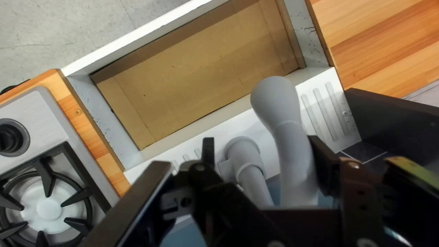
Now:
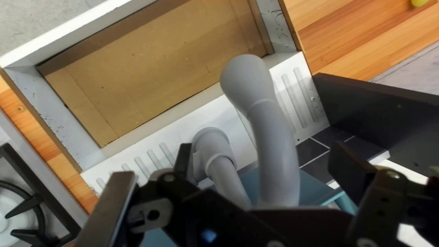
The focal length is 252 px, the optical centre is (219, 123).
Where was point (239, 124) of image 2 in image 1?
[269, 134]
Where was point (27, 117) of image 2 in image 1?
[82, 119]
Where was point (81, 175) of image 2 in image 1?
[124, 173]
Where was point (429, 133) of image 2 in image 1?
out of view
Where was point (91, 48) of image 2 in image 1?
[137, 60]
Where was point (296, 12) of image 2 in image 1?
[329, 29]
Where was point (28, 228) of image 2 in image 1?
[78, 217]
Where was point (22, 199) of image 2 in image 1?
[75, 191]
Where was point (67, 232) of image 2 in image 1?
hidden
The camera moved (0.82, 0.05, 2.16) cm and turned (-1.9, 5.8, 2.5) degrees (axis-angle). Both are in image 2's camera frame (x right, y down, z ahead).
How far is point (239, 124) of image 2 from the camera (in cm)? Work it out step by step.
Same point in image 1: (269, 134)
Lens distortion: small
Corrected for the turn = (269, 134) rotated by (1.9, -5.8, -2.5) degrees = (243, 124)
Disparity in x = 243 - 239 = 4 px, too small to triangulate
Estimated depth ≈ 34.4 cm
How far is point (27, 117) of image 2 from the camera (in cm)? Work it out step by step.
Same point in image 1: (82, 119)
Lens distortion: small
Corrected for the turn = (82, 119) rotated by (1.9, -5.8, -2.5) degrees = (47, 117)
Disparity in x = 47 - 27 = 20 px
Pixels from centre = 47 - 219 = -172 px
Depth = (focal length * move right - pixels from centre * move ahead) / disparity = (252 * 0.82 - (-172) * 2.16) / 20 = (206.64 - (-371.52)) / 20 = 578.16 / 20 = 28.9 cm
